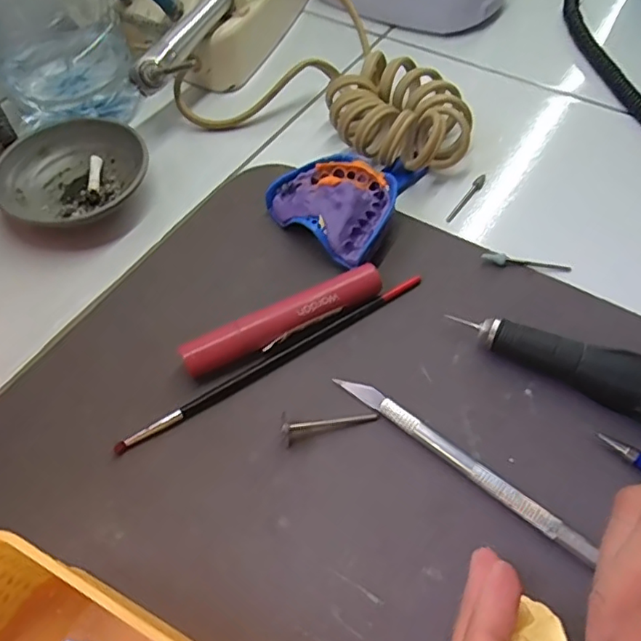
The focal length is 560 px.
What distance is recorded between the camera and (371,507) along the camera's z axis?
23.4cm

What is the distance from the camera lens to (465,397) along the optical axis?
0.858ft

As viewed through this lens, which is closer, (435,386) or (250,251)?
(435,386)

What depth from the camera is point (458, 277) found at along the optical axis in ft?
0.995

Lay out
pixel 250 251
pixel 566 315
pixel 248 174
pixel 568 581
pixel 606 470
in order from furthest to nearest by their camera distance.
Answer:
1. pixel 248 174
2. pixel 250 251
3. pixel 566 315
4. pixel 606 470
5. pixel 568 581

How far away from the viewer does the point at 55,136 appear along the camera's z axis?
0.350 meters

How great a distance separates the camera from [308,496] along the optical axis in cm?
23.7

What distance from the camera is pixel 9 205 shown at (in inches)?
12.30

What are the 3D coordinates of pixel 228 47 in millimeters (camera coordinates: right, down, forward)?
(-63, -188, 383)

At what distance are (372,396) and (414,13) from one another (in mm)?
330

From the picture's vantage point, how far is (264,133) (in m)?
0.385

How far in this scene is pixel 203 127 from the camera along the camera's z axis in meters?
0.381

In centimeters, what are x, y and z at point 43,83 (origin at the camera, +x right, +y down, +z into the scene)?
(-19.3, -16.5, 38.6)

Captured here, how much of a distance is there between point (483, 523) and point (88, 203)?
27.8cm

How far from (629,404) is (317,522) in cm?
14.6

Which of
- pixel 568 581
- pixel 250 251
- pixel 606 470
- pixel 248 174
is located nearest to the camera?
pixel 568 581

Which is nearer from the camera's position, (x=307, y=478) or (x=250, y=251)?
(x=307, y=478)

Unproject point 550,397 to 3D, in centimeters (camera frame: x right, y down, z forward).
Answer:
(10.8, 3.6, 26.1)

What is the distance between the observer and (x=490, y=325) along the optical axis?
0.267 m

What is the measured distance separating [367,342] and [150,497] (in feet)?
0.404

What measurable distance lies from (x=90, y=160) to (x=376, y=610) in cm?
29.9

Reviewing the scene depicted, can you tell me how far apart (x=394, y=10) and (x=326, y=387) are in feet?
1.095

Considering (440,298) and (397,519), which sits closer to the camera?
(397,519)
